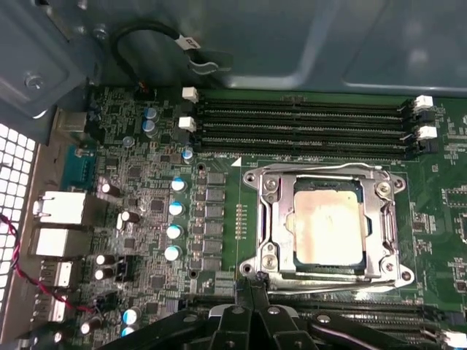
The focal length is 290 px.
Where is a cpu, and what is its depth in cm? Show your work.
Location: (327, 227)
Endpoints: (327, 265), (329, 190)
Apparent size = sqrt((329 - 327)^2 + (265 - 190)^2) = 75 px
Actual size: about 4.4 cm
Depth = focal length * actual size / apparent size = 290 * 4.4 / 75 = 17.0 cm
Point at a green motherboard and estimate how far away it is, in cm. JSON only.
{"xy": [147, 219], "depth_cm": 18.2}
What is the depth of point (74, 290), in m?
0.17
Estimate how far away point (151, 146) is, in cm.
19.2
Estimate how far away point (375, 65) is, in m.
0.17
